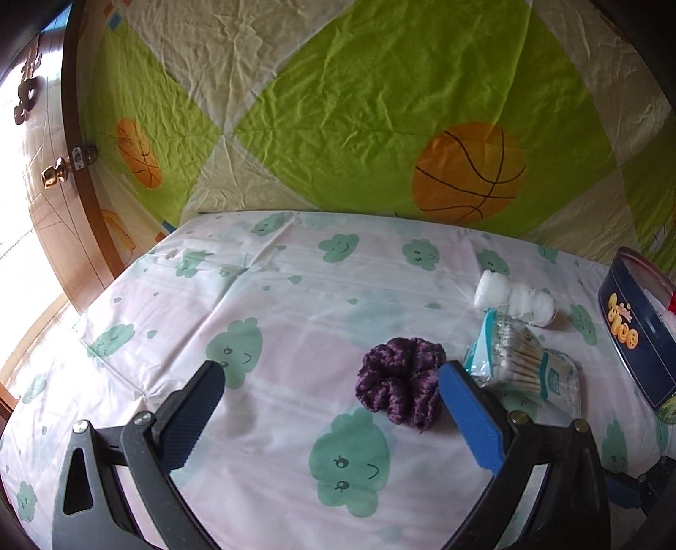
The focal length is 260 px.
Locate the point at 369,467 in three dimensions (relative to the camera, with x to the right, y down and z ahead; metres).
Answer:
(0.022, 0.100, 0.119)

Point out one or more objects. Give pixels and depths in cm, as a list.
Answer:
- cloth [271,313]: 22.0 cm

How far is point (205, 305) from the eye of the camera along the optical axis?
0.232 m

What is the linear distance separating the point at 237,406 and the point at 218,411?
0.047 feet

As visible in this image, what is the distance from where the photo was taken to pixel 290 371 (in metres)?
0.175

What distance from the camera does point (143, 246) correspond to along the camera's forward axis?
0.549 m

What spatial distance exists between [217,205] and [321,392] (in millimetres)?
376

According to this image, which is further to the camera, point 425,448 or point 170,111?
point 170,111

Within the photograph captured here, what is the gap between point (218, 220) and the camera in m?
0.392

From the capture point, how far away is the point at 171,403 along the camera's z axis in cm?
7.3

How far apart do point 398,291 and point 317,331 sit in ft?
0.284

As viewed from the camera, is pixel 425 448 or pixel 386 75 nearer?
pixel 425 448

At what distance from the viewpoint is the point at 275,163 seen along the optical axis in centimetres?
31.1

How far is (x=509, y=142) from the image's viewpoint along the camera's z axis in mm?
208

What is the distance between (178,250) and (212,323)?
7.27 inches

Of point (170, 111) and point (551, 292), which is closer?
point (551, 292)

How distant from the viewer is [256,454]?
4.96 inches

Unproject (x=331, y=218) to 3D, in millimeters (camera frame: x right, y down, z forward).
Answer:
(2, -100, 357)
